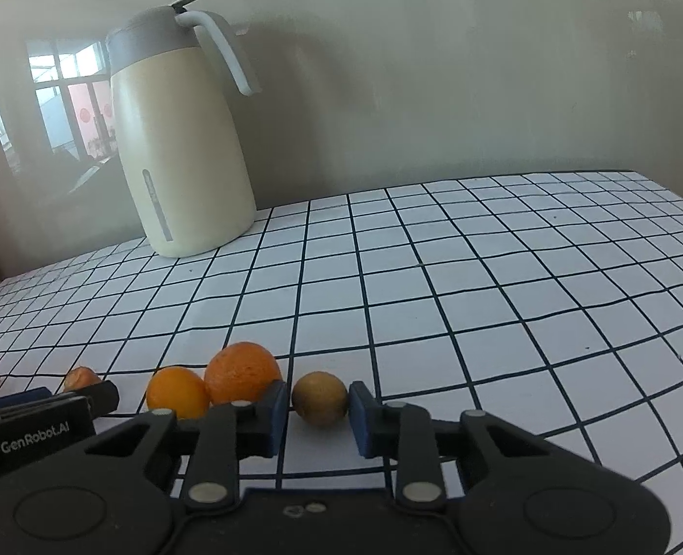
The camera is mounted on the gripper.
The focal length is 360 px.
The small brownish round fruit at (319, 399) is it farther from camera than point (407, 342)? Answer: No.
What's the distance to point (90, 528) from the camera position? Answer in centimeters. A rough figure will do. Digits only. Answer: 4
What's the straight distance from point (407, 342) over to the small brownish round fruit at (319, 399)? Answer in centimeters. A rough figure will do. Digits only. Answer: 9
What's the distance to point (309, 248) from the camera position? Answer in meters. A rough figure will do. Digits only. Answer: 0.34
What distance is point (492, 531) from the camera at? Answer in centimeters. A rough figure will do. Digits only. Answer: 4
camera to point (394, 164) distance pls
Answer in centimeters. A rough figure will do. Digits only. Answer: 46
